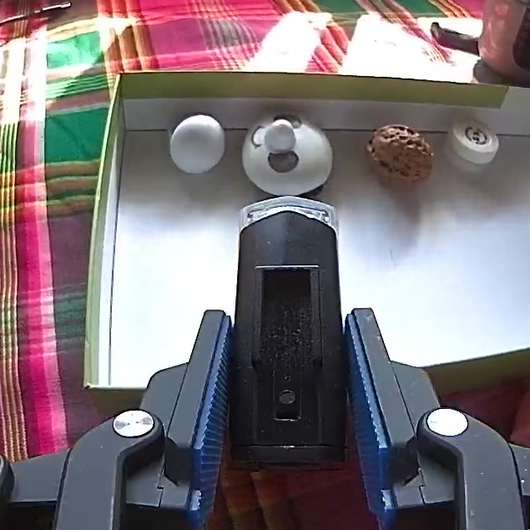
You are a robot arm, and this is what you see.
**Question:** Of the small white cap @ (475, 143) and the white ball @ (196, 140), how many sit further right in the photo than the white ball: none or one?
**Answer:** one

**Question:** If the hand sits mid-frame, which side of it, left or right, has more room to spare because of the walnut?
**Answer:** left

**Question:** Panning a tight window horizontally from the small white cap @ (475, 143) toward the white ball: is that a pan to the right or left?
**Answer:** left

